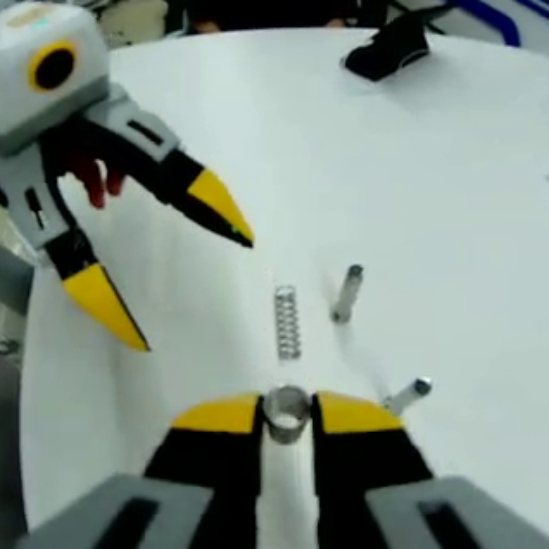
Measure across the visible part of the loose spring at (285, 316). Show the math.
True size ≈ 5.4 cm
Edge pixels: (282, 285), (290, 359)
Apparent size = √((290 - 282)² + (359 - 285)²) = 74 px
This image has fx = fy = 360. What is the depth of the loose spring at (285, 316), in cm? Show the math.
Depth = focal length · true size / apparent size = 360 · 5.4 / 74 = 26.3 cm
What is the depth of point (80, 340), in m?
0.230
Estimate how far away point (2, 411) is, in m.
0.220
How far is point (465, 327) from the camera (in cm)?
25.5
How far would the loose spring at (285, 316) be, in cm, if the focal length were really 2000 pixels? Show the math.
Depth = focal length · true size / apparent size = 2000 · 5.4 / 74 = 145.9 cm
